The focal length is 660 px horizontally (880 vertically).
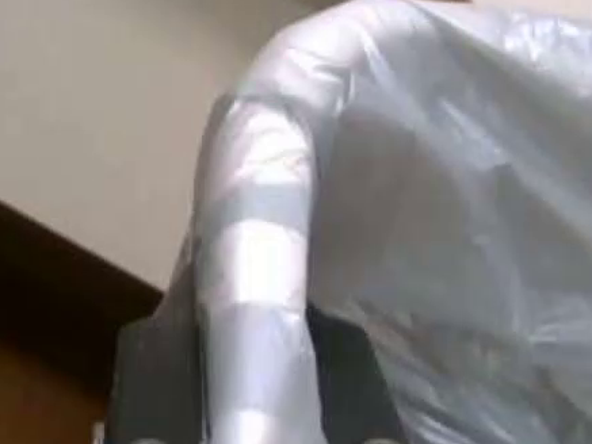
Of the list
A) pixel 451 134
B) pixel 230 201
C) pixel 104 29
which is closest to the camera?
pixel 230 201

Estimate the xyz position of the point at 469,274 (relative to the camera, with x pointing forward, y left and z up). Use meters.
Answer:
(0.154, -0.037, -0.009)

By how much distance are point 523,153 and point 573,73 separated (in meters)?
0.014

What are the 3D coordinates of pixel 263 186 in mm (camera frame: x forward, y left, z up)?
(115, 6, 5)

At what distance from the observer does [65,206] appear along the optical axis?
317mm

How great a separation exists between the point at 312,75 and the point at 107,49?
196mm

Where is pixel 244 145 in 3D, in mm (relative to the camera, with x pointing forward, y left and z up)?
(118, 9, 10)

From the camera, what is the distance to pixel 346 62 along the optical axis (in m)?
0.126

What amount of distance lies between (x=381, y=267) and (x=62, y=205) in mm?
214

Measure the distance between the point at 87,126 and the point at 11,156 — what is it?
40mm

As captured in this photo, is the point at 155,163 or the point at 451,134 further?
the point at 155,163

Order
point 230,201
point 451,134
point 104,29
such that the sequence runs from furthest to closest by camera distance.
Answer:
point 104,29 → point 451,134 → point 230,201

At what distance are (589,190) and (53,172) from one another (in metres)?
0.240

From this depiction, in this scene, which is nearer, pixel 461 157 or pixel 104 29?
pixel 461 157

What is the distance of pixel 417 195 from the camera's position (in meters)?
0.142

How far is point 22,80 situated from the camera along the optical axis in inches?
11.59

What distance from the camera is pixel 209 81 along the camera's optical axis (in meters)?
0.305

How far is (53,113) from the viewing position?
301 mm

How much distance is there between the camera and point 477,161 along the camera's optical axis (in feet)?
0.462

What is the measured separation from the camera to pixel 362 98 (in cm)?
13.0

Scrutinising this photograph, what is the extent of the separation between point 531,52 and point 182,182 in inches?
8.29

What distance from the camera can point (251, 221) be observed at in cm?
11.4

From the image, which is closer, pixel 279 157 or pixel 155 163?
pixel 279 157
